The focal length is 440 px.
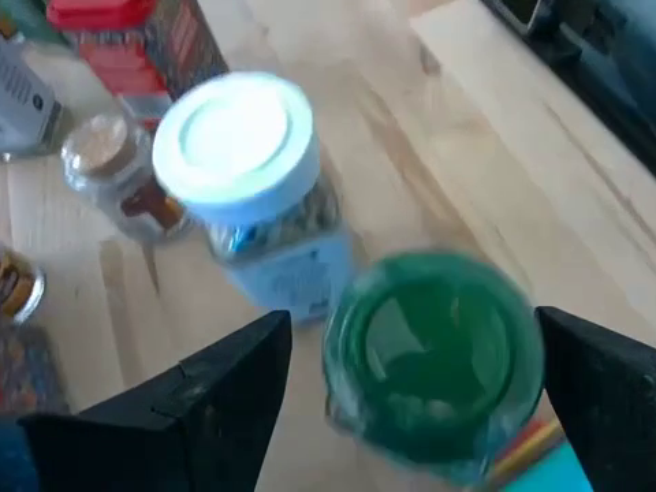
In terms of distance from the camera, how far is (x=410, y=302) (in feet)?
0.304

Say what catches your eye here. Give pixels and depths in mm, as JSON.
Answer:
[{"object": "green-lidded jar", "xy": [431, 347], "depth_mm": 88}, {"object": "white-lidded jar", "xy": [243, 163], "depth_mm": 118}, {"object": "red tin", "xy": [131, 33], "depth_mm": 210}]

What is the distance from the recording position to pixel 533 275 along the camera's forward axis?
20.3 cm

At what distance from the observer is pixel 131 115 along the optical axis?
0.863 feet

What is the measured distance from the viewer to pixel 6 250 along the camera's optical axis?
0.228m

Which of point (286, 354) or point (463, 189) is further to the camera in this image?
point (463, 189)

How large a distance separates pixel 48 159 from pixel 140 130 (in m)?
0.117

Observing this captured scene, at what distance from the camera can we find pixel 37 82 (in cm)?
28.0

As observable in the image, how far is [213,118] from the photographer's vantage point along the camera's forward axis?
12.8 centimetres

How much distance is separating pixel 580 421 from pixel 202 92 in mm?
126

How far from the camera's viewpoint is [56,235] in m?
0.255

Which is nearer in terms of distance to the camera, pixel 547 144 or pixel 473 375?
pixel 473 375

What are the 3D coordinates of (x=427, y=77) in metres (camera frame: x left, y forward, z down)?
(-0.062, 0.270, -0.104)

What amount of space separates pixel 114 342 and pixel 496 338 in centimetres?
19.3

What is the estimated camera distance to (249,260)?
134 mm

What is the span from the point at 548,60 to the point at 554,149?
65 millimetres

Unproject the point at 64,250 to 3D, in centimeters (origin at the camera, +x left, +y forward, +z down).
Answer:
(14.0, 24.9, 0.3)

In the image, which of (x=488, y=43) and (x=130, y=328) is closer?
(x=130, y=328)
